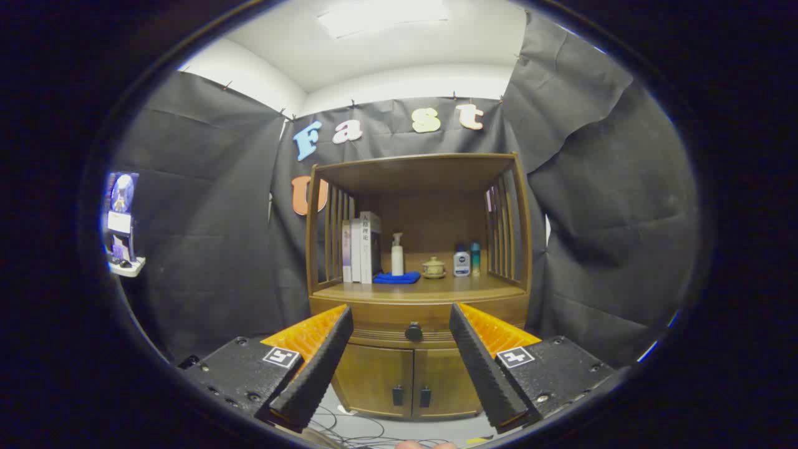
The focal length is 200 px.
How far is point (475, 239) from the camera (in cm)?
75.8
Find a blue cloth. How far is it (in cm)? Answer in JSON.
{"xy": [408, 278], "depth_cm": 63.5}
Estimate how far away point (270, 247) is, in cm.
109.8
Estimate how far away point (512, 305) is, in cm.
37.8
